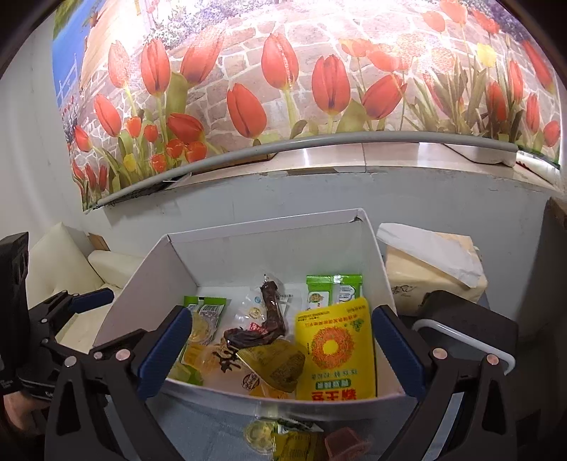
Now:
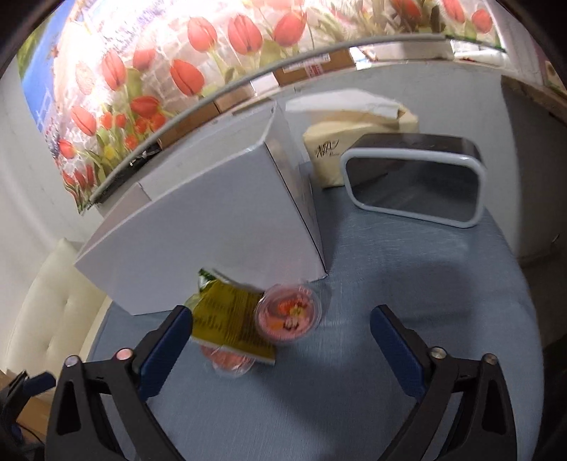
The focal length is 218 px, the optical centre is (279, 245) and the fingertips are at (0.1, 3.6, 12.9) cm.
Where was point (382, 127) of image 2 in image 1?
[456, 285]
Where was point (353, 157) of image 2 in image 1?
[431, 328]
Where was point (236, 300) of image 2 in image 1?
[311, 446]
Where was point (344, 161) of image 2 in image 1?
[421, 325]
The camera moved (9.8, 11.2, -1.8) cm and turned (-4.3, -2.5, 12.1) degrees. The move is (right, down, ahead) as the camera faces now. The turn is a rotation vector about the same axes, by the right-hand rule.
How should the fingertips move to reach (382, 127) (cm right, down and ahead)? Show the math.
Same point in image 1: (456, 285)
Lens distortion: too large to triangulate
Estimated depth ≈ 17.9 cm
Right of the camera ≈ 10.5 cm
Down from the camera ≈ -11.9 cm
From the fingertips = (right, down, depth) - fingertips = (10.5, -11.9, 17.9) - (0.1, 3.6, 12.9) = (10.4, -15.5, 5.0) cm
Would closing now pinch that exact spot? no
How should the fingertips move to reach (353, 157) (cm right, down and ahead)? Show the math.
Same point in image 1: (431, 328)
Lens distortion: too large to triangulate
Estimated depth ≈ 17.7 cm
Right of the camera ≈ 6.7 cm
Down from the camera ≈ -7.8 cm
From the fingertips = (right, down, depth) - fingertips = (6.7, -7.8, 17.7) - (0.1, 3.6, 12.9) = (6.6, -11.4, 4.8) cm
Would closing now pinch that exact spot? no
